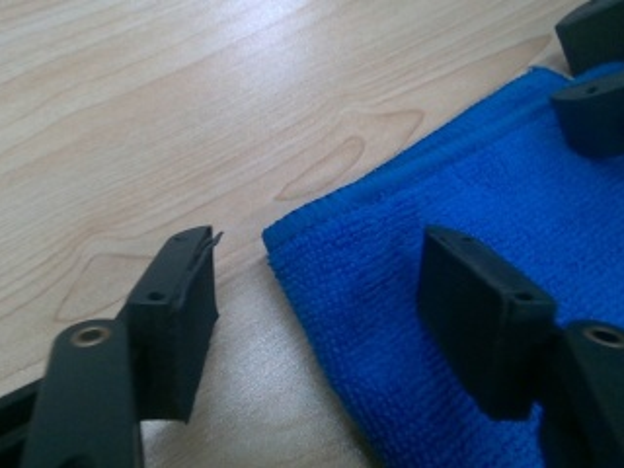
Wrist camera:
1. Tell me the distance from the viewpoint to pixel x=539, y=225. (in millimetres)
about 114 millimetres
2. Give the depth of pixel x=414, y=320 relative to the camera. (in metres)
about 0.097 metres
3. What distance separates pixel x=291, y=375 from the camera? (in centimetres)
about 10.5 centimetres
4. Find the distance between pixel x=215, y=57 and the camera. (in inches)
about 6.0 inches
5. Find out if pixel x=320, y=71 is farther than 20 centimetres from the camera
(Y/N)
N
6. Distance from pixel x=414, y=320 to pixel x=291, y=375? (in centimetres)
about 3.3 centimetres
